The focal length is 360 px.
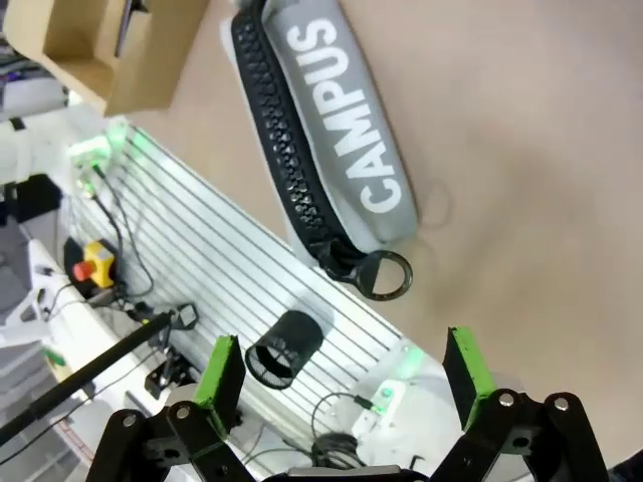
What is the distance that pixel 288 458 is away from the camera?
67.7cm

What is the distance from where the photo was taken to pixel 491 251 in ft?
0.888

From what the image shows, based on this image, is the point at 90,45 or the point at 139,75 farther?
the point at 90,45

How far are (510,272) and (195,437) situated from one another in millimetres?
263

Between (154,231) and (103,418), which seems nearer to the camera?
(154,231)

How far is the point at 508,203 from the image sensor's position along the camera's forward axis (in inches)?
9.91

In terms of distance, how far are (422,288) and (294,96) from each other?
7.48 inches

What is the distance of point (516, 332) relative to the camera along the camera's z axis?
0.283m

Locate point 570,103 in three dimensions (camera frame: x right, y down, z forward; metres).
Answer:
(0.178, -0.104, 0.205)

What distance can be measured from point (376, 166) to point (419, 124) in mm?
49

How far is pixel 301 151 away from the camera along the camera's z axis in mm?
213

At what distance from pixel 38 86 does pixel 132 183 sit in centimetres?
171.2

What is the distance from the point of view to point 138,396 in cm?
74.0

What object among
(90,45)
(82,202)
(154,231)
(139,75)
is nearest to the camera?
(139,75)

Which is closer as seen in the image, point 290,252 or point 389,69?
point 389,69

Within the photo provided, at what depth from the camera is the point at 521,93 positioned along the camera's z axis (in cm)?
21.9

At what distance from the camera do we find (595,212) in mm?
223

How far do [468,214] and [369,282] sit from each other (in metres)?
0.098

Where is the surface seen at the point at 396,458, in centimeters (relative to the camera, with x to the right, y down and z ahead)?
(9.4, 26.2, 40.2)

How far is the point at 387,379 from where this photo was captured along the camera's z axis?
20.69 inches

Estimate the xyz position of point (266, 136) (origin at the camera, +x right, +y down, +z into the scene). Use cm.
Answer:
(-3.3, -6.9, 21.6)

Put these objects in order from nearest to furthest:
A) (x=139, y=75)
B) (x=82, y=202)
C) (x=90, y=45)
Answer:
(x=139, y=75)
(x=90, y=45)
(x=82, y=202)

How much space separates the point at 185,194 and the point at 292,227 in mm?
406
